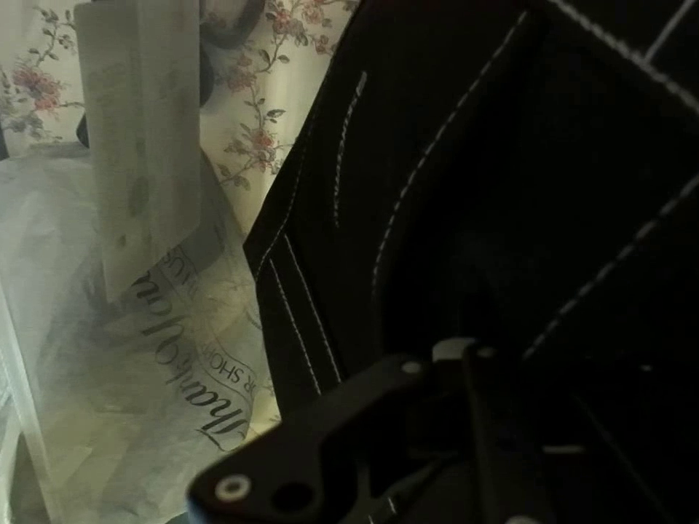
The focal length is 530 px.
In camera coordinates, the point at 273,435 has a depth of 10 centimeters.
Seen from the camera, the point at 467,498 lies at a depth of 8 centimeters.
The point at 212,368 is at a depth of 46 centimeters.
Along the camera's viewing axis, the point at 129,169 is 29 centimeters out.
Of the two, the point at 119,278 and the point at 235,477, the farther is the point at 119,278.
From where the picture was taken, the point at 105,327 is about 34 centimeters away.
